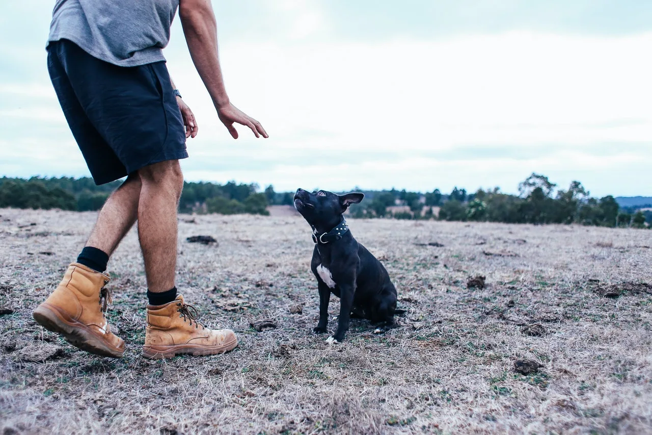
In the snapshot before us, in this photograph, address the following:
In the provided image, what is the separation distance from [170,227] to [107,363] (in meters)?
0.82

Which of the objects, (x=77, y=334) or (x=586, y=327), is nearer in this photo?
(x=77, y=334)

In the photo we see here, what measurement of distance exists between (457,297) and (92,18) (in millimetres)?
3557

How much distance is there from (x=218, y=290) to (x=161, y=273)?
193 cm

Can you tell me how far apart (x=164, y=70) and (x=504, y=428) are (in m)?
2.37

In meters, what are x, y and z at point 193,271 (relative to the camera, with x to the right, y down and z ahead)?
(-1.57, 0.63, 5.16)

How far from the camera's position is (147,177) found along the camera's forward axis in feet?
7.83

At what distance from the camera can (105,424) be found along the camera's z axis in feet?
5.77

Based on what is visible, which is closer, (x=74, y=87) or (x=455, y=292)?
(x=74, y=87)

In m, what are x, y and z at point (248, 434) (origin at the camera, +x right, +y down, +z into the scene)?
(-0.31, 0.88, 1.76)

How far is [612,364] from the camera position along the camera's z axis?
221 cm

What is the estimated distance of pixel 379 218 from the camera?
16.5 metres

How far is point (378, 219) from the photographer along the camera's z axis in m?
16.1

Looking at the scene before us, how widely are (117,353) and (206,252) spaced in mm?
4273

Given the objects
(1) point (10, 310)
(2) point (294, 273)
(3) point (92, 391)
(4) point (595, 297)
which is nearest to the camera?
(3) point (92, 391)

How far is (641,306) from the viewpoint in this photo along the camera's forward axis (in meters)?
3.42

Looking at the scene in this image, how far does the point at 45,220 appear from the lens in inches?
387

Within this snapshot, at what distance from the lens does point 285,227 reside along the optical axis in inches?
441

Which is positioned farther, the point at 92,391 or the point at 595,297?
the point at 595,297

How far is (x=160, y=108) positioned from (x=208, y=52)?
57 cm

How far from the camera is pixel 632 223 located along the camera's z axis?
12.9m

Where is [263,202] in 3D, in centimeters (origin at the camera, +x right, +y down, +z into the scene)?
(-534, -131, 3728)

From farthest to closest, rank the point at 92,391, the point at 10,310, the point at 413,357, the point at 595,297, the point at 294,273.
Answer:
the point at 294,273 → the point at 595,297 → the point at 10,310 → the point at 413,357 → the point at 92,391
